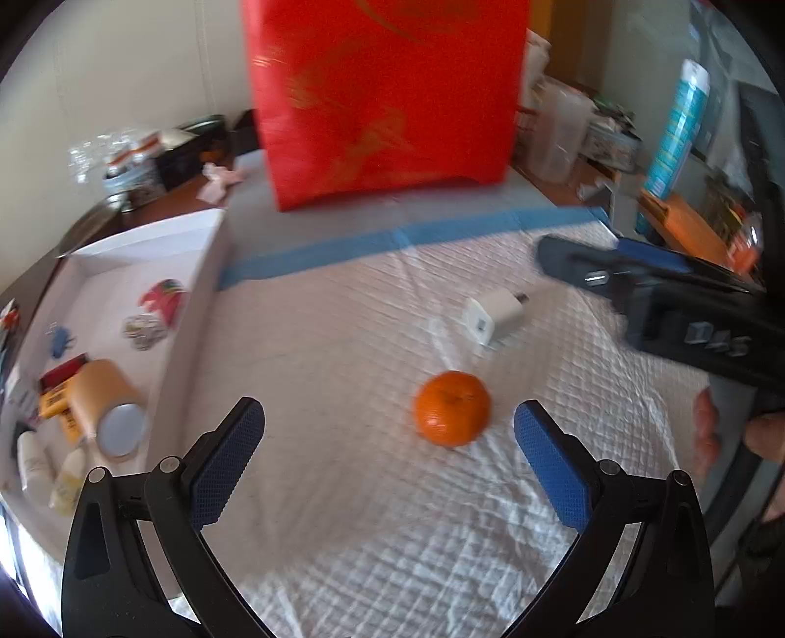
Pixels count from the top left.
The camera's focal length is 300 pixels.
What's the camera depth reading for the white quilted mat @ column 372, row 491?
Options: 0.14 m | 0.28 m
Answer: 0.14 m
how far away is the orange fruit from the camera in this shot
Options: 0.14 m | 0.65 m | 0.39 m | 0.24 m
Answer: 0.14 m
What's the 3D distance the white quilted mat to the orange fruit @ column 452, row 407?
Options: 0.10 m | 0.06 m
Answer: 0.06 m
How wide is the orange fruit from the gripper's point of view?
Options: 0.04 m | 0.06 m | 0.03 m
Answer: 0.04 m
